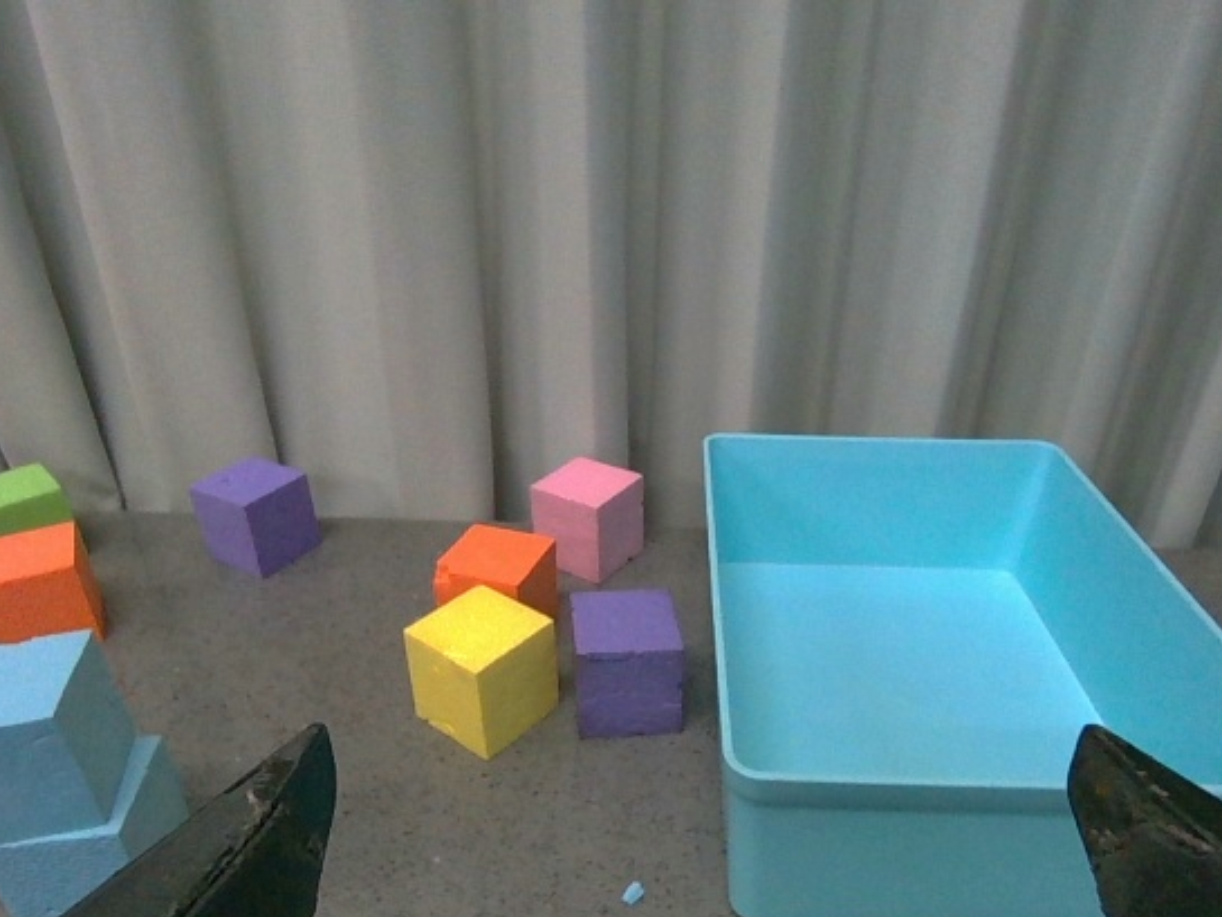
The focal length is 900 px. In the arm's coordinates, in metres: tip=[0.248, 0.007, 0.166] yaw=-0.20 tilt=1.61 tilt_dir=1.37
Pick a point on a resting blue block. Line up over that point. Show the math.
Resting blue block: pixel (14, 740)
Going straight down, the gripper lands: below the picture
Offset right in the picture ≈ -0.238 m
Offset up in the picture ≈ 0.181 m
Picture right, in the arm's axes = (cos(yaw), sin(yaw)) = (cos(-0.20), sin(-0.20)) = (0.980, -0.199)
Picture up, in the arm's axes = (-sin(yaw), cos(yaw)) = (0.199, 0.980)
Move = offset right × picture right + offset up × picture up = -0.238 × (0.980, -0.199) + 0.181 × (0.199, 0.980) = (-0.197, 0.225) m
Target = tip + move = (0.248, 0.007) + (-0.197, 0.225) = (0.051, 0.232) m
Distance to move = √((-0.197)² + 0.225²) = 0.299 m
Already lined up (within 0.02 m)? 0.299 ≥ 0.02, so no
